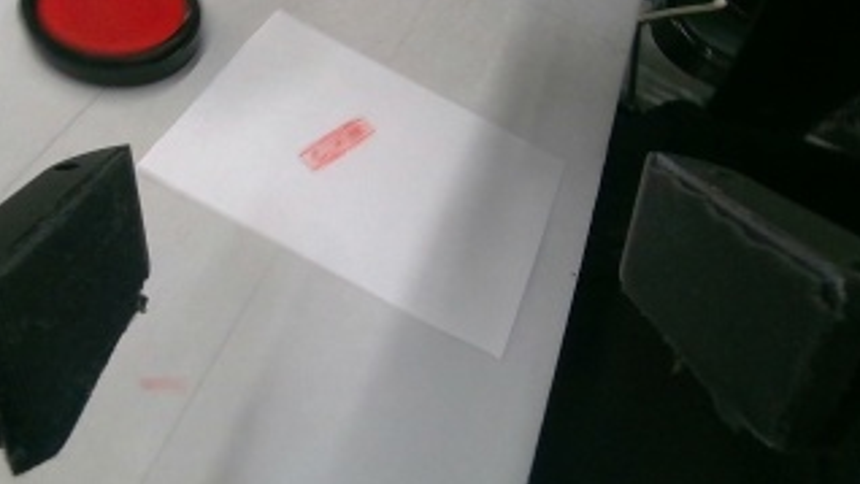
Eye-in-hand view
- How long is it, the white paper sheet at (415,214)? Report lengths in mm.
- Around 148 millimeters
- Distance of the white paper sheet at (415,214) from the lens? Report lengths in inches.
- Around 9.1 inches
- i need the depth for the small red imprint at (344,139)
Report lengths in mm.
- Around 242 millimeters
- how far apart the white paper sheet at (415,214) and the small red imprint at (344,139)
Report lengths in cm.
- Around 4.3 centimeters
